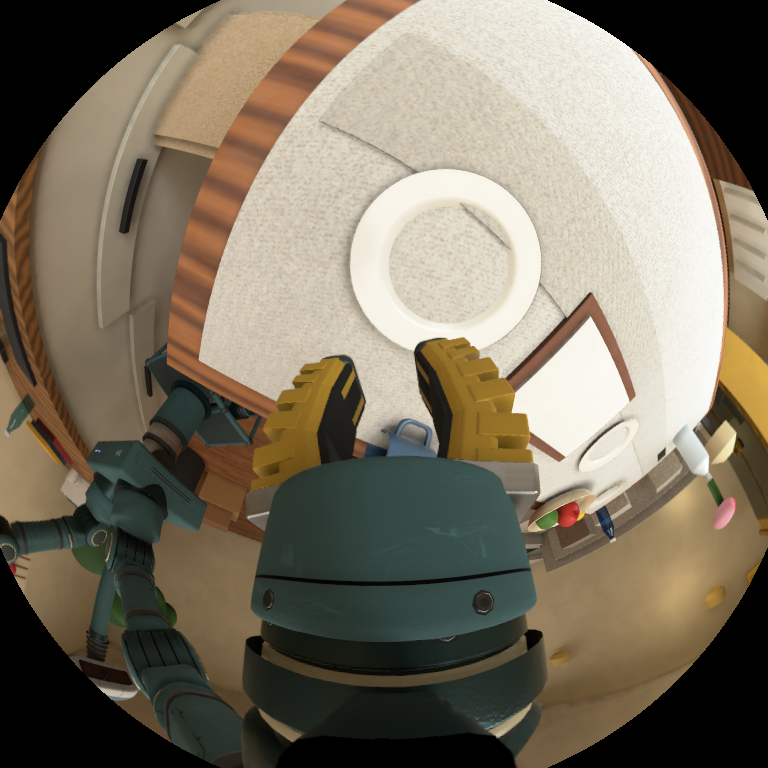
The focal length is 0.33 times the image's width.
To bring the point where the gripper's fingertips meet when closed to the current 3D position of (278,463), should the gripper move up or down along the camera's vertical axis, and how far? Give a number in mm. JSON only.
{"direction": "down", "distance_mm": 24}

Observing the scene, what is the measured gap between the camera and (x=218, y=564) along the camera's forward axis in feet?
9.356

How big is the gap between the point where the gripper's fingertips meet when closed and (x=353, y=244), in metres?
0.180

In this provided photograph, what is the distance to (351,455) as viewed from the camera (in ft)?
0.346

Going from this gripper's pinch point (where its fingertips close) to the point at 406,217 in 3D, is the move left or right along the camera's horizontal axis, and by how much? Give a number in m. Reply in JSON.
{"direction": "right", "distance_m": 0.020}

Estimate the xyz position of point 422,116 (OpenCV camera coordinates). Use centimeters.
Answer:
(3.7, -25.8, 14.1)

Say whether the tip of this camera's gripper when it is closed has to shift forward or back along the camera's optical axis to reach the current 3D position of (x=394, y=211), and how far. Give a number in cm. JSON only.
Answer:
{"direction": "forward", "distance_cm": 8.8}

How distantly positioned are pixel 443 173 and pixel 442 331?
18.0 centimetres

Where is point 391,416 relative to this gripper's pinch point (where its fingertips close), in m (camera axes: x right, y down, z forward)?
(0.009, 0.049, 0.269)

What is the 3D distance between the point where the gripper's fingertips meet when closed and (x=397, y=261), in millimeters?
184

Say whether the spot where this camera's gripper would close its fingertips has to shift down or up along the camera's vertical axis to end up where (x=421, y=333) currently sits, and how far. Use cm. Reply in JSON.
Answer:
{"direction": "up", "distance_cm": 6.1}

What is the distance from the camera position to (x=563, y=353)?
29.2 centimetres

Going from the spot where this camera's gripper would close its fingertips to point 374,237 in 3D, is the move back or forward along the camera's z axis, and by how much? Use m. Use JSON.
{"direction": "forward", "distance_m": 0.104}

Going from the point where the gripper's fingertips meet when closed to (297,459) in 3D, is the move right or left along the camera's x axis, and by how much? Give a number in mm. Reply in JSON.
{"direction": "left", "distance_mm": 29}

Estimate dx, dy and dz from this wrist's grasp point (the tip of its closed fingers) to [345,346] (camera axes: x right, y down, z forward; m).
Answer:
(-0.050, -0.048, 0.192)

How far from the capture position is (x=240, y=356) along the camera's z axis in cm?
31.6

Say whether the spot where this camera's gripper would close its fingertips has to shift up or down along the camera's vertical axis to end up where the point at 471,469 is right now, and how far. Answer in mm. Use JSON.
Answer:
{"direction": "down", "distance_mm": 16}

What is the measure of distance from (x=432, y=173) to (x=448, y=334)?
185 mm

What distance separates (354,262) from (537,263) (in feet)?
0.680

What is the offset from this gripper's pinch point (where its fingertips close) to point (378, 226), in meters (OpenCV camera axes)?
(-0.008, -0.157, 0.097)
